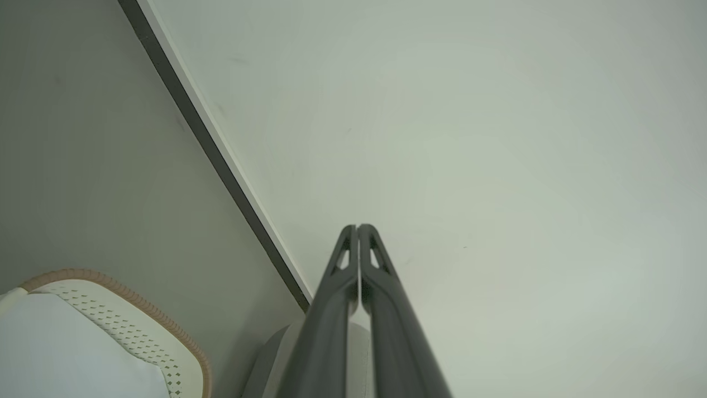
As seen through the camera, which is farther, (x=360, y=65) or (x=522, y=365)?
(x=522, y=365)

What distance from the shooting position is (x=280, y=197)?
29.81 inches

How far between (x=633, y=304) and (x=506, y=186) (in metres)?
0.656

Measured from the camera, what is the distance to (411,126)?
0.623 m

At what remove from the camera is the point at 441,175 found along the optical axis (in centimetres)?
67.6

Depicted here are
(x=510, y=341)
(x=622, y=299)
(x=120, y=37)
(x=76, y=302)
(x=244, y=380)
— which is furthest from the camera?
(x=510, y=341)

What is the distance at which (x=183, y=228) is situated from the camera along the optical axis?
1.944ft

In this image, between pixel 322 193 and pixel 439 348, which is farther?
pixel 439 348

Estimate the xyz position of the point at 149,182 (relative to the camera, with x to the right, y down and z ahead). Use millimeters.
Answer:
(-409, -33, 537)

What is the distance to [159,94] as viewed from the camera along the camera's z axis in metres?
0.602

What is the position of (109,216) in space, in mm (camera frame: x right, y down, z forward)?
(-416, 30, 449)

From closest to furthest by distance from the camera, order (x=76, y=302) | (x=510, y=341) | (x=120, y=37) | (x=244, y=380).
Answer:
(x=76, y=302) → (x=120, y=37) → (x=244, y=380) → (x=510, y=341)

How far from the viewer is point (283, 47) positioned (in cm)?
56.5

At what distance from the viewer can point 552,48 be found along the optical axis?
51.7cm

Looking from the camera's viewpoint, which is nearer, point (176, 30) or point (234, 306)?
point (176, 30)

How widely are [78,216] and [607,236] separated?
1155mm

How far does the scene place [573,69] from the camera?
529 mm

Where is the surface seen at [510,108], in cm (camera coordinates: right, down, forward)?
(33.4, -19.2, 58.1)

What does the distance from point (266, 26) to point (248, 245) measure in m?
0.560

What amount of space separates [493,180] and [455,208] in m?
0.112

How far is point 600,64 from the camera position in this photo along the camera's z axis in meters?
0.519

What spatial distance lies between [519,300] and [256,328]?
82.8cm

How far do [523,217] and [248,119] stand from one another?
2.422ft
